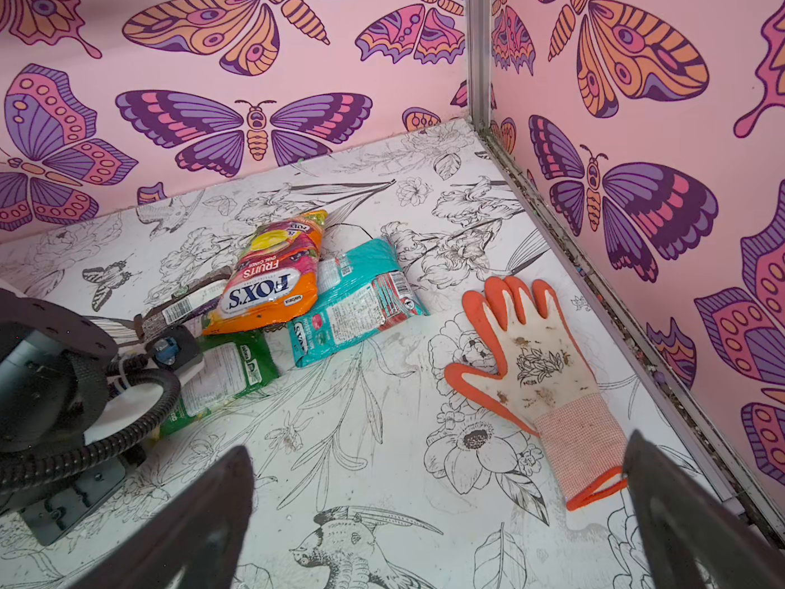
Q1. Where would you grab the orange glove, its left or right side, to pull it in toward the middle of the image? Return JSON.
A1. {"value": "left"}

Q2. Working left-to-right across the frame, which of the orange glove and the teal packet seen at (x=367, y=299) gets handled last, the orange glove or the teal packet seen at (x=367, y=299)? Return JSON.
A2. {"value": "the orange glove"}

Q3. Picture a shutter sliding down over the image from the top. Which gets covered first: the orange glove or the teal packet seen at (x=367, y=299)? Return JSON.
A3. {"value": "the teal packet"}

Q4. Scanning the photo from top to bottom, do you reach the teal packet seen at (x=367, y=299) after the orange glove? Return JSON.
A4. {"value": "no"}

